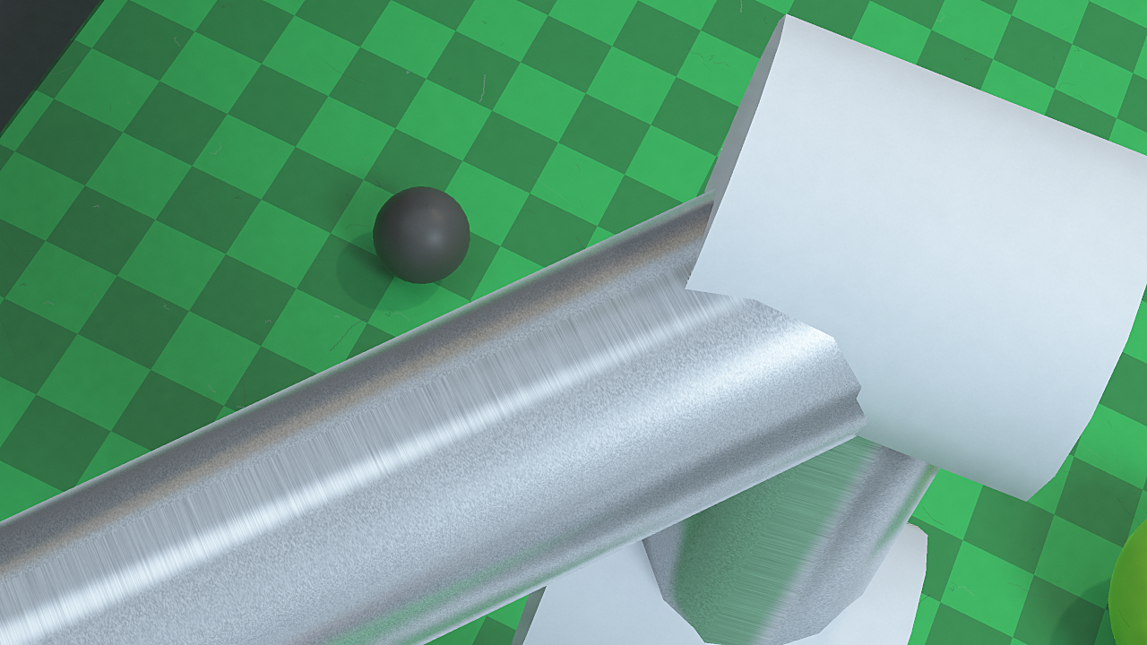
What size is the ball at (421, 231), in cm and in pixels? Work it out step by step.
Physical span ≈ 3.4 cm
Edges: (421, 186), (421, 283)
Span in the image = 283 - 186 = 97 px
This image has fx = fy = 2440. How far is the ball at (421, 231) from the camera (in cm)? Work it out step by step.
Depth = focal length * physical span / span in the image = 2440 * 3.4 / 97 = 85.5 cm
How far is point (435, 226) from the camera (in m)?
0.854
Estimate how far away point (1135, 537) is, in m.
0.837
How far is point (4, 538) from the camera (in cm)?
49.8
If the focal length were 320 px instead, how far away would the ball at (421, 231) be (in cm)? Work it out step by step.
Depth = focal length * physical span / span in the image = 320 * 3.4 / 97 = 11.2 cm
